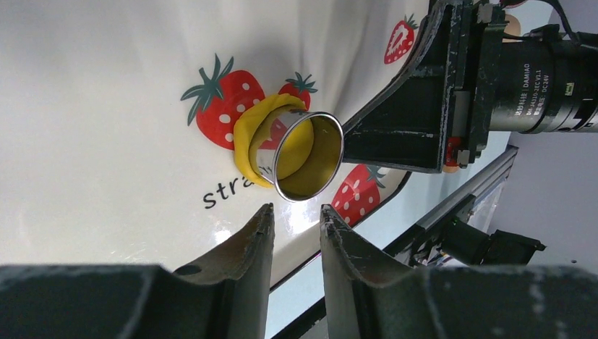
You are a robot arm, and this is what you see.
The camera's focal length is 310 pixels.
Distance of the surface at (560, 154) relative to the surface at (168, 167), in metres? 0.760m.
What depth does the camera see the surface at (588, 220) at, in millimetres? 637mm.
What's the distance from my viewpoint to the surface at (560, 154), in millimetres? 628mm.
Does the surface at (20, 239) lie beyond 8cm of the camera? Yes.
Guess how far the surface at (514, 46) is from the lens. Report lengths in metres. 0.184m.
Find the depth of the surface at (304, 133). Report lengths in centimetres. 22.1cm.
